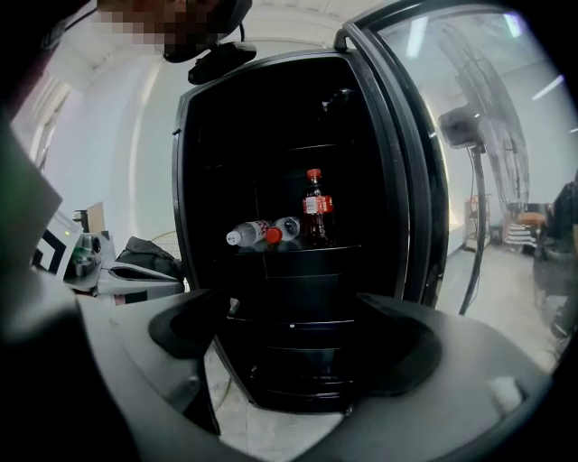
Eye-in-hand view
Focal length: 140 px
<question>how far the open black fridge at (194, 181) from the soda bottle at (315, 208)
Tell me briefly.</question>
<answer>Around 0.253m.</answer>
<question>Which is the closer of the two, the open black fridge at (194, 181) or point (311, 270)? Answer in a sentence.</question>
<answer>That would be the open black fridge at (194, 181).</answer>
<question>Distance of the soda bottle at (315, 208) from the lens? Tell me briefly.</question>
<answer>About 0.272m.</answer>
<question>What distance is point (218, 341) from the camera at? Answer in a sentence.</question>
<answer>Point (218, 341) sits about 0.264m away.</answer>
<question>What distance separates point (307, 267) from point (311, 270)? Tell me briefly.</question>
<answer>Just about 0.017m.</answer>
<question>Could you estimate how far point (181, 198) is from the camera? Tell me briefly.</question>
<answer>Looks like 0.212m.</answer>
